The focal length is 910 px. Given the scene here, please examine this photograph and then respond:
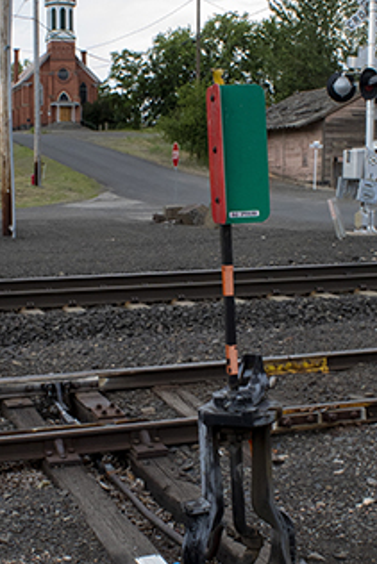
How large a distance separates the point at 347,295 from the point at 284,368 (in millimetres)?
3879

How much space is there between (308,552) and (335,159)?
43.8 meters

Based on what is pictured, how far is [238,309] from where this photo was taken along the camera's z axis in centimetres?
1008

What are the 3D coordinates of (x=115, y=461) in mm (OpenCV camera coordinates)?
(-438, 1074, 5415)

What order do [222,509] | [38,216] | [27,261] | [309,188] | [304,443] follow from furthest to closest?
[309,188], [38,216], [27,261], [304,443], [222,509]

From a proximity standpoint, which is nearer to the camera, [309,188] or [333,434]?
[333,434]

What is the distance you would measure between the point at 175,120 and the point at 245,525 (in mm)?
50601

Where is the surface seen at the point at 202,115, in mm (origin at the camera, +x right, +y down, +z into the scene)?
(754, -8846, 48420)

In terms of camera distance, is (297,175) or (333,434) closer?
(333,434)

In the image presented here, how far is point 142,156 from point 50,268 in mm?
48076

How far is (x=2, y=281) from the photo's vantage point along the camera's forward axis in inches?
454

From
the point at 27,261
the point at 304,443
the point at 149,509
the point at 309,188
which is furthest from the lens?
the point at 309,188

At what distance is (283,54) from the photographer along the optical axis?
70545 mm

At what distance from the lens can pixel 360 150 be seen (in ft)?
64.2

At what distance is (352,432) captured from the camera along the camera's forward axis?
596 centimetres

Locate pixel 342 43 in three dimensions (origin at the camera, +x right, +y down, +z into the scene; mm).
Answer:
(11780, -18288, 70381)

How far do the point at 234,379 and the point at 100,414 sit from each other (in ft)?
8.11

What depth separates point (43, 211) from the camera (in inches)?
1155

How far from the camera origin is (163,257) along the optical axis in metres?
15.1

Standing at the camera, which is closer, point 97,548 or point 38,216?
point 97,548

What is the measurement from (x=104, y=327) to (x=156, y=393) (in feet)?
8.42

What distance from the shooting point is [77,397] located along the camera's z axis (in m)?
6.50

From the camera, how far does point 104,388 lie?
6.88 m
